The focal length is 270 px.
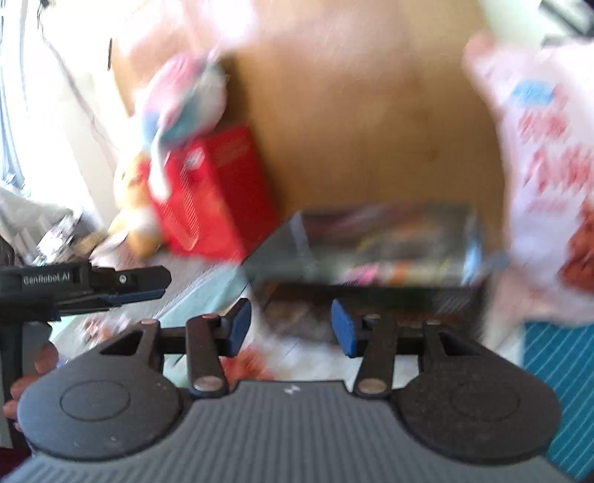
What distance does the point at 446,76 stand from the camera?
22.5cm

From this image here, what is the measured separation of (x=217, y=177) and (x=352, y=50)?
245mm

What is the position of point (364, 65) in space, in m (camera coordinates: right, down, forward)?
(0.087, -0.200, 0.269)

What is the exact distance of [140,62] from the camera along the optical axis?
1.428 ft

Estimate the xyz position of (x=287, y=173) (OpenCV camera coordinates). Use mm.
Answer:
(-4, -102, 427)

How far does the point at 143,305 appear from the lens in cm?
36.6

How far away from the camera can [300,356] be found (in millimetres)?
230

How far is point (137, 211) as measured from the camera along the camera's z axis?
0.50 meters

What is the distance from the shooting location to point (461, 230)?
19.4 cm

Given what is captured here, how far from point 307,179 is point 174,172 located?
0.668 ft

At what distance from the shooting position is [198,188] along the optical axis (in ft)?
1.26

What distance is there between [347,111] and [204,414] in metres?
0.35

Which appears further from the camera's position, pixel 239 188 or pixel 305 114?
pixel 239 188

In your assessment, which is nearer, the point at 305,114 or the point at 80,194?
the point at 305,114

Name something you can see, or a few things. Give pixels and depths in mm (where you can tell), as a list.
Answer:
- dark metal tray [281, 245]: 258 mm
- large pink snack bag [549, 178]
- pink box [365, 269]

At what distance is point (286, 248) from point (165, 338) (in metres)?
0.18

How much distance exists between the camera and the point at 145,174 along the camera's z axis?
1.448 ft

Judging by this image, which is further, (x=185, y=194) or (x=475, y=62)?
(x=185, y=194)
